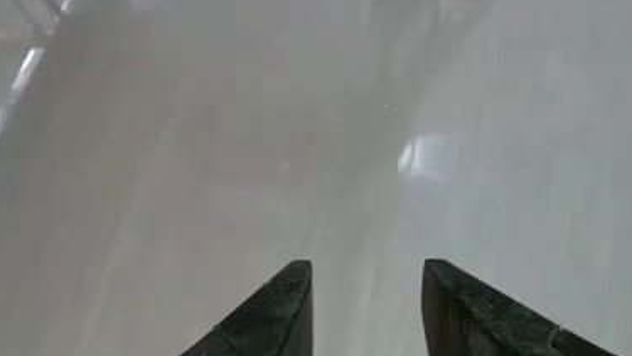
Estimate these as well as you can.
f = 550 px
Q: What's the distance from my viewpoint to the point at column 428, row 39 (millimeters)? Tell me briefly.
A: Maybe 283 mm.
Q: Can you tell me whether the point at column 182, row 174 or the point at column 337, row 274 is closer to the camera? Tell me briefly.
A: Should be the point at column 337, row 274.
Q: Looking at this photo, is the point at column 599, row 296 or the point at column 614, row 43 farther from where the picture was taken? Tell me briefly.
A: That's the point at column 614, row 43.
Q: What's the distance from my viewpoint to the point at column 622, row 292 (millimeters)? Tell me briefly.
A: About 198 mm.
Q: What distance separates the point at column 187, row 78 from the camera (millimeters)? Tell me briefly.
A: I'd say 311 mm.
Q: From the point at column 337, row 274, how far is the point at column 428, row 39 (millimeters)? Tell me briefly.
A: 133 mm or so.
